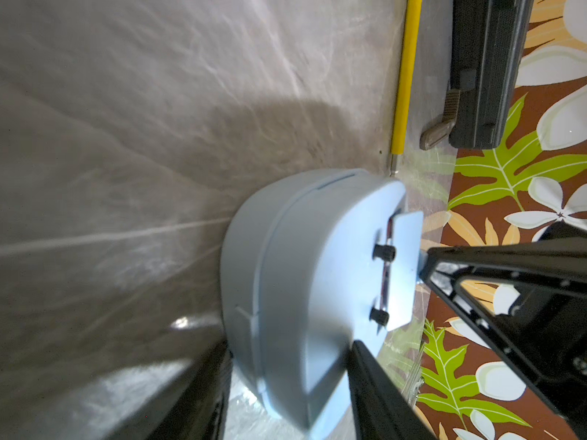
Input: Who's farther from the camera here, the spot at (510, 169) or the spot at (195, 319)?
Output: The spot at (510, 169).
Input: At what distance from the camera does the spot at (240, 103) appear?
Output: 8.3 centimeters.
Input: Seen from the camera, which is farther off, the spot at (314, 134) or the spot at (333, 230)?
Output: The spot at (314, 134).
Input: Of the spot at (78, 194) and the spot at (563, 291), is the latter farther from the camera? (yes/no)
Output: Yes.
